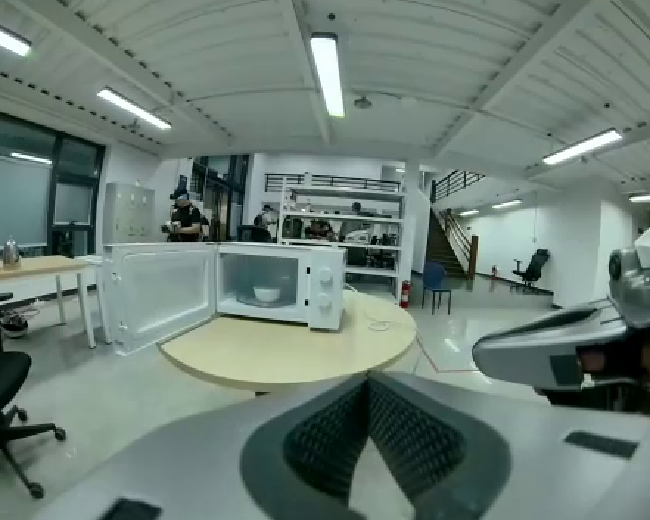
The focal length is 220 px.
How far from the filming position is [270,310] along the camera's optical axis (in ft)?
2.45

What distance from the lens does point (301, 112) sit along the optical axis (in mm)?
3042

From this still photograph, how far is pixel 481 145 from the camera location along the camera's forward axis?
2963 mm

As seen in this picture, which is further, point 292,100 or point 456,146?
point 456,146

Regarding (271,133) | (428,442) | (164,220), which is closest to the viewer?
(428,442)

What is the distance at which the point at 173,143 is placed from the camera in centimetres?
400.4

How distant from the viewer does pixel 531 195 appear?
4077 mm

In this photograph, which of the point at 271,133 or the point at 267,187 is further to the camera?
the point at 267,187

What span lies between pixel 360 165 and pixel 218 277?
486.5 centimetres

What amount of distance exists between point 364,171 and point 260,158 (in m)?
2.64

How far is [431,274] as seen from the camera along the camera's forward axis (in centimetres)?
353.8

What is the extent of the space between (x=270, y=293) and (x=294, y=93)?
114.10 inches

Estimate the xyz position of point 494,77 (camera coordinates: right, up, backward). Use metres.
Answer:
(1.664, 1.955, -1.511)

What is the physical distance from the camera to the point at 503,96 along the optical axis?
1.57 m

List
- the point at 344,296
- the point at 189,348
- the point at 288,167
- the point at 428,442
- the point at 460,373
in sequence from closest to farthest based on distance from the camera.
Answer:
the point at 428,442 → the point at 189,348 → the point at 344,296 → the point at 460,373 → the point at 288,167

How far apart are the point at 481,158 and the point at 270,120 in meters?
3.89

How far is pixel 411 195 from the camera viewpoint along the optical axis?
3584mm

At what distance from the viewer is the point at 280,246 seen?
728mm

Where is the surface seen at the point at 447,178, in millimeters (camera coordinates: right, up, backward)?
(2965, 2051, -4801)

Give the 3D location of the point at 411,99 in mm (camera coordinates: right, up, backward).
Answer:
(873, 1759, -1983)

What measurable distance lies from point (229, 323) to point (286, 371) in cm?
33.9

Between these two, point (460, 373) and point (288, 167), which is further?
point (288, 167)

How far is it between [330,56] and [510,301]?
5.19 metres
